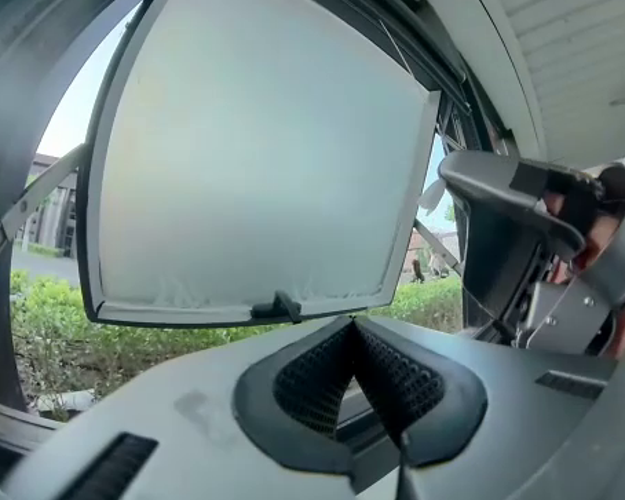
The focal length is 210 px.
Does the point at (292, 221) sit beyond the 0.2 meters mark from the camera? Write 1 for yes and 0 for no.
1

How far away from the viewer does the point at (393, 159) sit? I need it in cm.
Depth: 54.1 centimeters.

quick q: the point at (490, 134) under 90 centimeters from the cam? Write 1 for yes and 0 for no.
1

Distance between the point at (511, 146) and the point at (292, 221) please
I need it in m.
Around 2.476 meters, point to point.

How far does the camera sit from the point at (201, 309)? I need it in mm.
Estimated at 432 millimeters.

